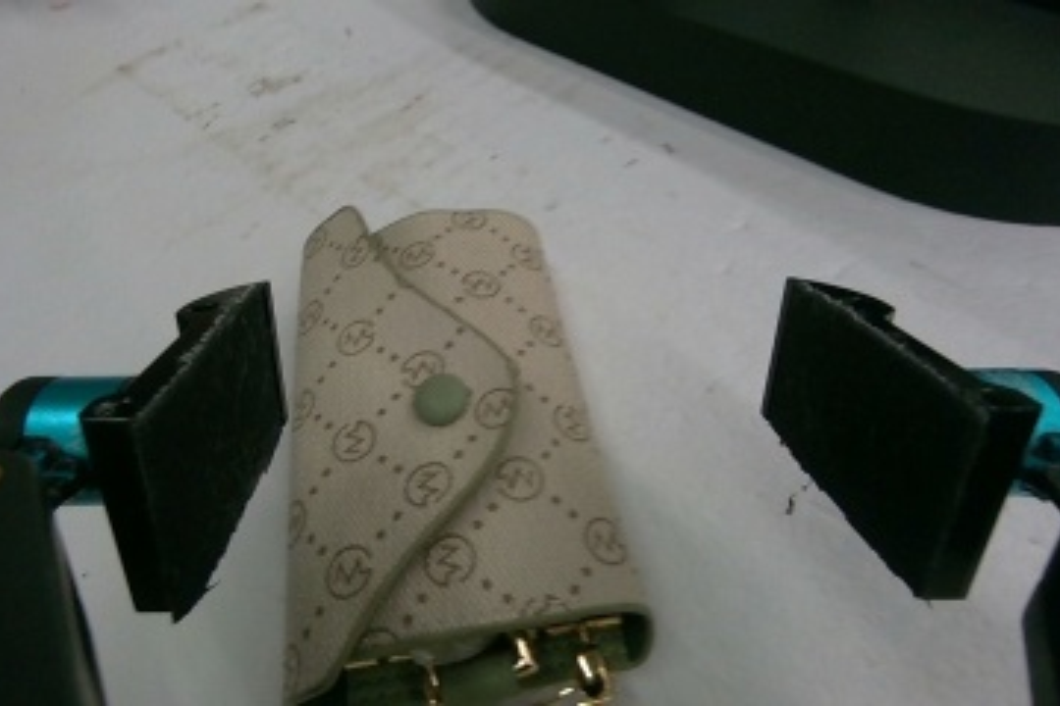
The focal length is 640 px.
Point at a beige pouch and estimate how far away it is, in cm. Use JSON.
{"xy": [466, 595], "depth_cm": 10.0}
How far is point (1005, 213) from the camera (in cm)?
17.1
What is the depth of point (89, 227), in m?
0.209
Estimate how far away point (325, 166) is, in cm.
21.7
